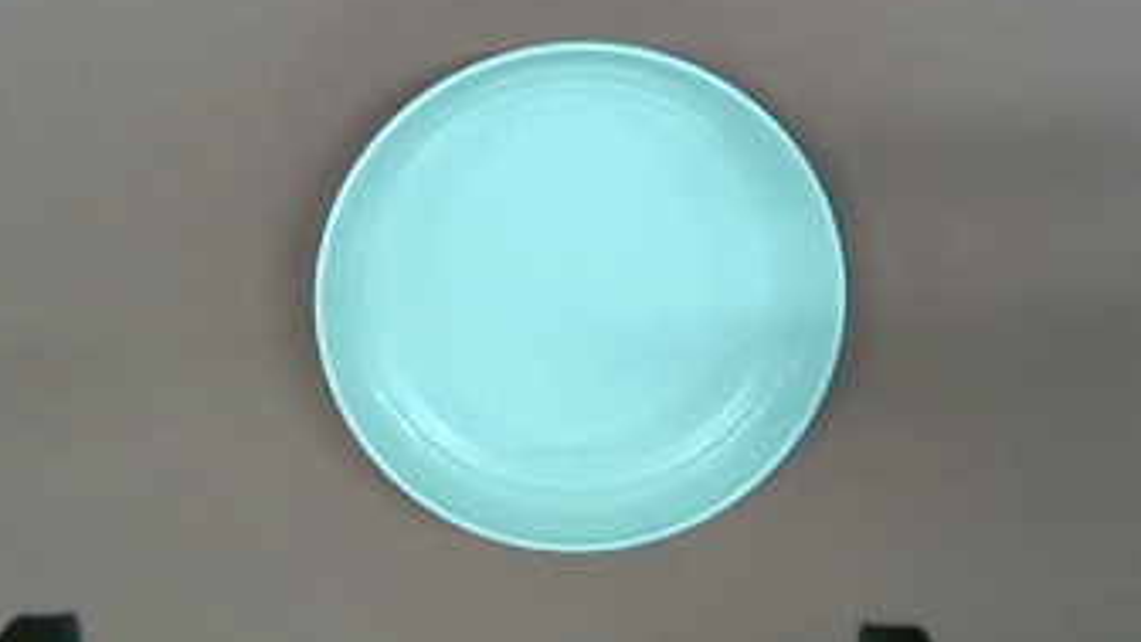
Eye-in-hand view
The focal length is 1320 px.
Is the breadth of the blue plate at x=585, y=273 smaller than 100 mm? Write 1 for yes and 0 for no.

0

